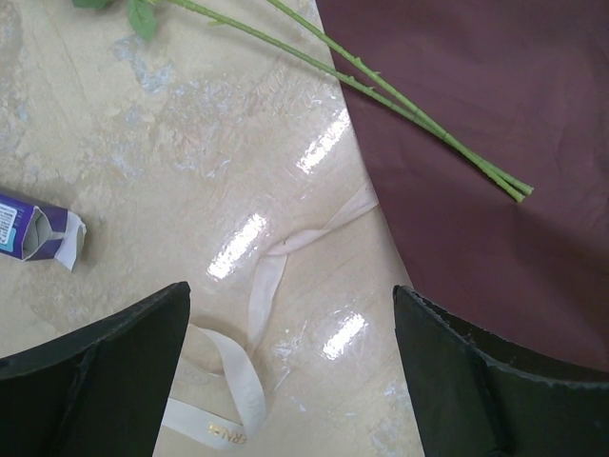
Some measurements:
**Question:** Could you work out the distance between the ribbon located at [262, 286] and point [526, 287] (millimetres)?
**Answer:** Approximately 230 mm.

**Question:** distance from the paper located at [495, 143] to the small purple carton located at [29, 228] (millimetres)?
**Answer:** Best guess: 392 mm.

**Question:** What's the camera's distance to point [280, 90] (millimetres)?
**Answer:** Roughly 321 mm.

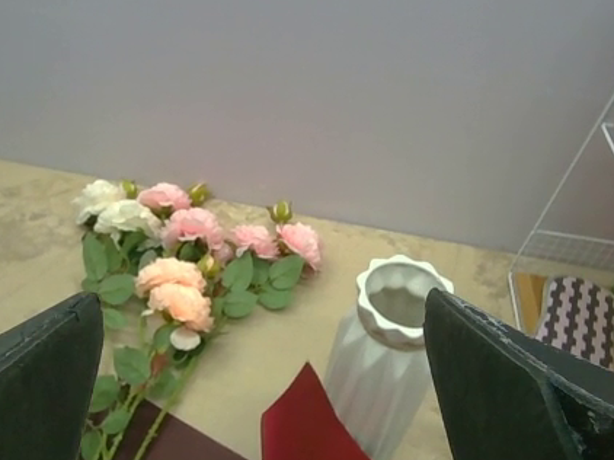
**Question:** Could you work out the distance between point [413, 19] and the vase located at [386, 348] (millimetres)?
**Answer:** Approximately 350 mm.

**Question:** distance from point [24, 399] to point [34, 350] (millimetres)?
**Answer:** Best guess: 9 mm.

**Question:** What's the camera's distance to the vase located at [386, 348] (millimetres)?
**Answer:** Roughly 398 mm.

